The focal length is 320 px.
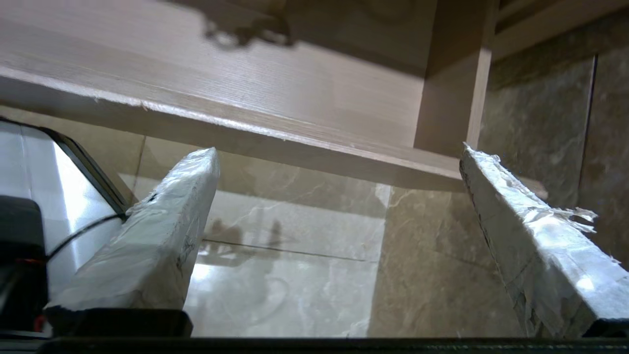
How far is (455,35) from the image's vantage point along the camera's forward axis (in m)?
0.468

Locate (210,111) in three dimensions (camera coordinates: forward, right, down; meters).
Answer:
(0.249, -0.084, -0.052)

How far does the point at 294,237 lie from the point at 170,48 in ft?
1.578

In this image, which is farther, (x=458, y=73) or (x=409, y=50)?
(x=409, y=50)

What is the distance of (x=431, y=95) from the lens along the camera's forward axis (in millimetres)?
505

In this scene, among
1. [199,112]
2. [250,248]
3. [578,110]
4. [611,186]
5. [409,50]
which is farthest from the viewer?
[250,248]

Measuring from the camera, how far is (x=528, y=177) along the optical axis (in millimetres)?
453

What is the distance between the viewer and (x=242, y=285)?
2.374ft

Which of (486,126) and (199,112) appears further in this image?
(486,126)

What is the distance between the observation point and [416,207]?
2.321ft

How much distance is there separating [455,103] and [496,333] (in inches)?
13.38

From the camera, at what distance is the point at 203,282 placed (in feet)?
2.299

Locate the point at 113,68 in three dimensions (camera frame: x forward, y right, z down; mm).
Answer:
(408, -266, -143)

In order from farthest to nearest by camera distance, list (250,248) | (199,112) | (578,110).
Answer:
(250,248), (578,110), (199,112)

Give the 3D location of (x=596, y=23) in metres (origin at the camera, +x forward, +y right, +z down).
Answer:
(0.398, 0.358, -0.197)

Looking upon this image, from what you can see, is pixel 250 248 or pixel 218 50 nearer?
pixel 218 50

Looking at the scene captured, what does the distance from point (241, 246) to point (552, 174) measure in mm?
598

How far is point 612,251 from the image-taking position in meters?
0.339

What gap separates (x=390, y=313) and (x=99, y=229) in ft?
2.013

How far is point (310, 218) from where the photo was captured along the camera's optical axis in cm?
76.7

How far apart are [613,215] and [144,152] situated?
30.33 inches

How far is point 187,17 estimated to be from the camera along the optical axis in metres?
0.431

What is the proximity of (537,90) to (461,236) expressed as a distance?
0.263 metres
